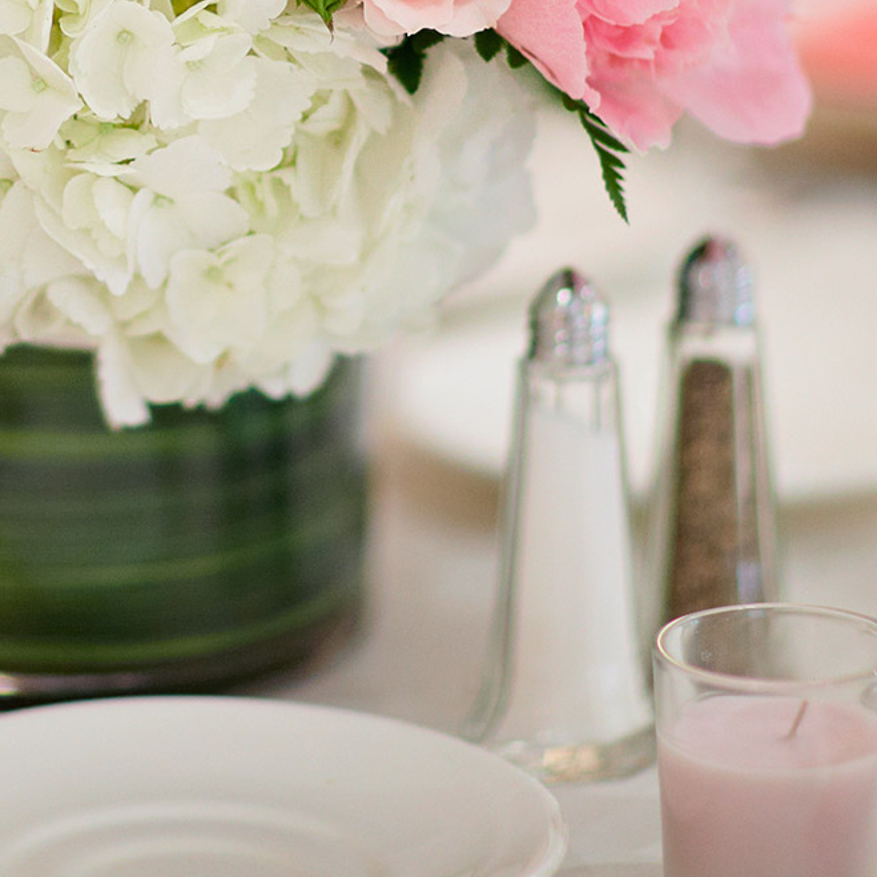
Prompt: How far off is the cylindrical glass vase near [44, 523] from whoever took this picture in cm?
Response: 79.7 centimetres.

Prompt: Compute the depth of the salt shaker near [568, 559] in camera coordinates. In cm, please.
Response: 79.0 centimetres.

